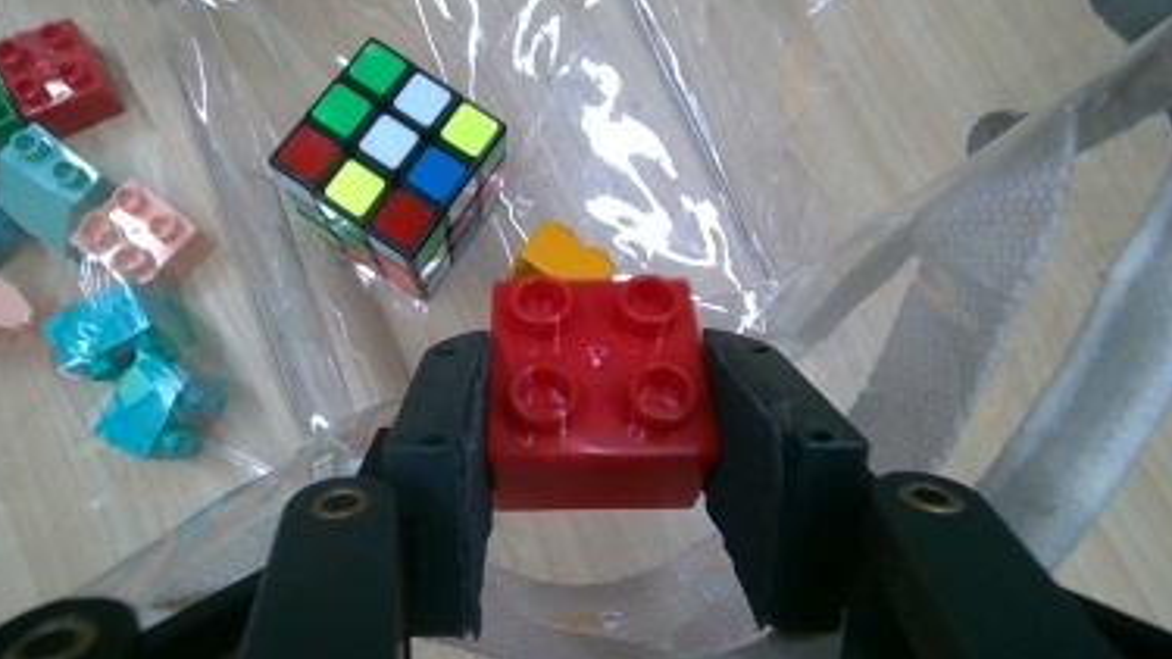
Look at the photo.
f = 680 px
Advising a photographer using on-camera flash on two matching objects: which risks being overexposed, the puzzle cube seen at (385, 163) or the red block seen at (601, 441)? the red block
Scanning the image like a line of English text, which would you come to first, the teal brick seen at (54, 188) or the red block seen at (601, 441)? the teal brick
Seen from behind a backlit sign showing this photo, does the puzzle cube seen at (385, 163) appear to the right or left of the red block seen at (601, 441)? right
Between the teal brick seen at (54, 188) and the puzzle cube seen at (385, 163), which has the larger pixel column number, counting from the image's left edge: the puzzle cube seen at (385, 163) or the teal brick seen at (54, 188)? the puzzle cube
